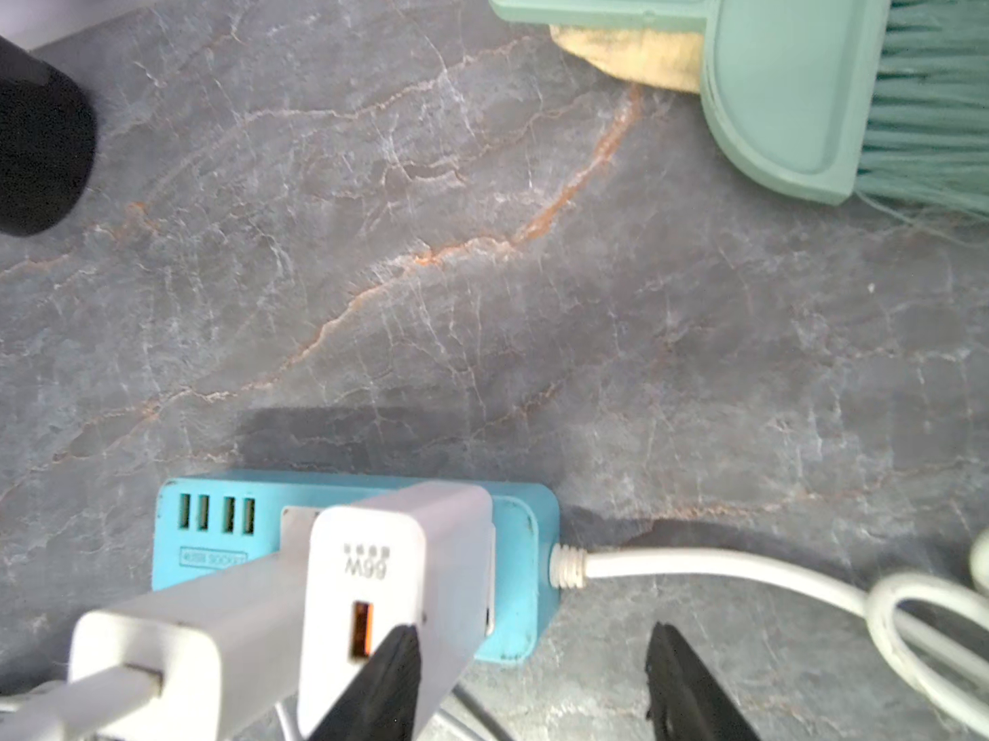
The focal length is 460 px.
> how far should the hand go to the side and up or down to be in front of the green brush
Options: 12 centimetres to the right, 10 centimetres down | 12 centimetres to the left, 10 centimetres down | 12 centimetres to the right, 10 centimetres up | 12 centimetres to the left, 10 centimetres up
12 centimetres to the right, 10 centimetres up
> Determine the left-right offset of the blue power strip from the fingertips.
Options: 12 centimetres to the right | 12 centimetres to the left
12 centimetres to the left
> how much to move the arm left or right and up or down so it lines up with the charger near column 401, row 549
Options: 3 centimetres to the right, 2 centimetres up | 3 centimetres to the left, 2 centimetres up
3 centimetres to the left, 2 centimetres up
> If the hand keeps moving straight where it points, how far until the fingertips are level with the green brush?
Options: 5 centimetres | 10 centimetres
10 centimetres
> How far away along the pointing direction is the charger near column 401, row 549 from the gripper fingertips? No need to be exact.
1 centimetre.
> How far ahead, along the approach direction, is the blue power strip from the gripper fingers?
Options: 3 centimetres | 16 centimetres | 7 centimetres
7 centimetres
